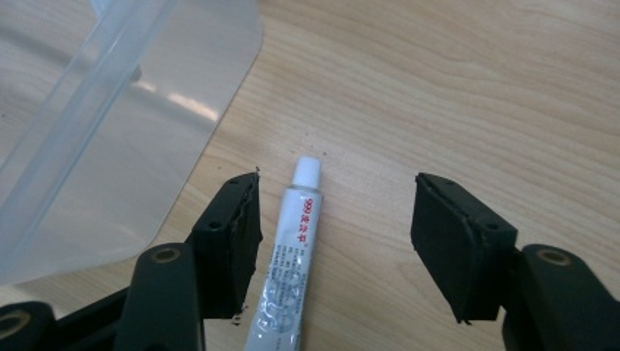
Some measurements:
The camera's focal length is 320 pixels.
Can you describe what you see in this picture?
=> Two black gripper fingers are open above a light wood-grain surface, with a small white tube between them and a clear plastic container at the upper left.
Depth-wise, how much farther is the spot at pixel column 405, row 53 than the white tube seen at column 288, row 263? Report lengths in cm.
=> Something like 3.6 cm.
The spot at pixel column 21, row 218 to the white tube seen at column 288, row 263, how far? Report lengths in cm.
=> 10.6 cm or so.
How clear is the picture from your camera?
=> The picture is fairly clear but a little soft, with moderate lighting.
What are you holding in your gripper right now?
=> Nothing; the gripper is open.
